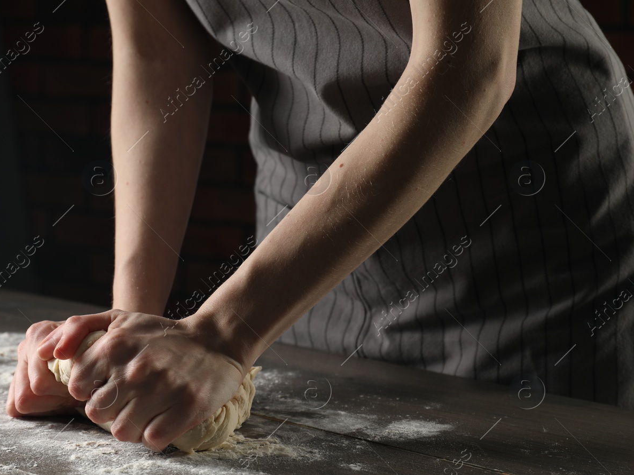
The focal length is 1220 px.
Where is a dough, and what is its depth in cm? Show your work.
Pixel: (202, 429)
Edge pixels: (47, 363), (240, 424)
Apparent size = sqrt((240 - 47)**2 + (424 - 363)**2) = 202 px
Real size ~ 17.5 cm
Depth = focal length * real size / apparent size = 1220 * 17.5 / 202 = 105.7 cm
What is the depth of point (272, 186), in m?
1.438
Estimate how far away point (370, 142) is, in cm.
102.7
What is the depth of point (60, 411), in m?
1.135
